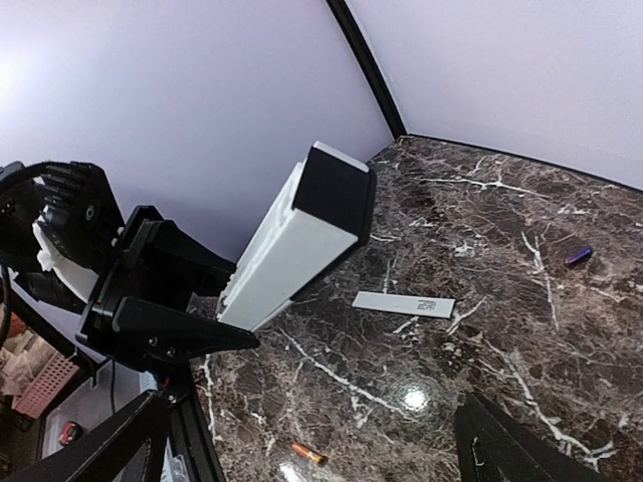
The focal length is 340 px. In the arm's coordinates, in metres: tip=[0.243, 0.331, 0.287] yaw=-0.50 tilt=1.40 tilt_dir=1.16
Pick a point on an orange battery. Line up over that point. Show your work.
Orange battery: at (302, 451)
Spot straight below the gripper: below the image
Offset right in the image ~ -0.154 m
Offset up in the image ~ 0.092 m
Image right, in the arm's axes = (cos(yaw), sin(yaw)) = (cos(-0.50), sin(-0.50)) = (0.878, -0.479)
Image up, in the arm's axes = (-sin(yaw), cos(yaw)) = (0.479, 0.878)
Move = offset right * image right + offset up * image up = -0.154 * (0.878, -0.479) + 0.092 * (0.479, 0.878) = (-0.091, 0.155) m
New position = tip + move = (0.243, 0.331) + (-0.091, 0.155) = (0.152, 0.486) m
Length of the move = sqrt((-0.091)**2 + 0.155**2) = 0.180 m
Lined up to begin with (within 0.02 m)? 0.180 >= 0.02, so no
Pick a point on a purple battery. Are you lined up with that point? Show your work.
Purple battery: at (584, 255)
Spot straight below the gripper: below the image
Offset right in the image ~ 0.251 m
Offset up in the image ~ 0.223 m
Image right, in the arm's axes = (cos(yaw), sin(yaw)) = (cos(-0.50), sin(-0.50)) = (0.878, -0.479)
Image up, in the arm's axes = (-sin(yaw), cos(yaw)) = (0.479, 0.878)
Move = offset right * image right + offset up * image up = 0.251 * (0.878, -0.479) + 0.223 * (0.479, 0.878) = (0.327, 0.076) m
New position = tip + move = (0.243, 0.331) + (0.327, 0.076) = (0.570, 0.407) m
Length of the move = sqrt(0.327**2 + 0.076**2) = 0.336 m
Lined up (within 0.02 m)? 0.336 >= 0.02, so no
